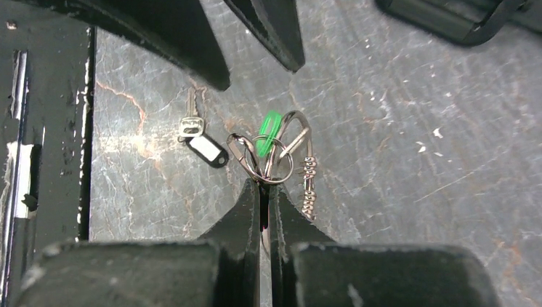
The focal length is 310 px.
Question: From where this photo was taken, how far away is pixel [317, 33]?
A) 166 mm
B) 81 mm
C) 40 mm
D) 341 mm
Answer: D) 341 mm

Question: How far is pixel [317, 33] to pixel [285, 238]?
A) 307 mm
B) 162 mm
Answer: A) 307 mm

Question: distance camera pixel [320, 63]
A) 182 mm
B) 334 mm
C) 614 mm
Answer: B) 334 mm

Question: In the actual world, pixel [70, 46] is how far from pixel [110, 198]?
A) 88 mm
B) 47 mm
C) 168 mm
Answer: C) 168 mm

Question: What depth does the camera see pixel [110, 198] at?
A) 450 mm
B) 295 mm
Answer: B) 295 mm

